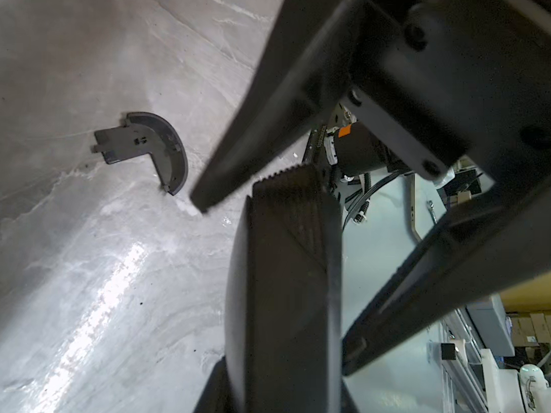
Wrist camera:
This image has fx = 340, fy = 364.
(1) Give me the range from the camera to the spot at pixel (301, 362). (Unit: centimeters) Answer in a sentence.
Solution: From the viewpoint of this photo, the spot at pixel (301, 362) is 6.7 cm away.
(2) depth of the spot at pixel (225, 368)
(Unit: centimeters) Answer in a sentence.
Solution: In this image, the depth of the spot at pixel (225, 368) is roughly 8.3 cm.
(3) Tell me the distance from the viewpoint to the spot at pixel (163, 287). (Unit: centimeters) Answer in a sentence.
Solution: The distance from the camera to the spot at pixel (163, 287) is 21.3 cm.
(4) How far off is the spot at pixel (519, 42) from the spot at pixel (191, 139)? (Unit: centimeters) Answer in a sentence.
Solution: distance from the spot at pixel (191, 139) to the spot at pixel (519, 42) is roughly 21.3 cm
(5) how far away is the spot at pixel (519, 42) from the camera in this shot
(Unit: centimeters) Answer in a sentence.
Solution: The depth of the spot at pixel (519, 42) is 8.4 cm.
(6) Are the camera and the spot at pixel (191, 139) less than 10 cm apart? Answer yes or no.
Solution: no
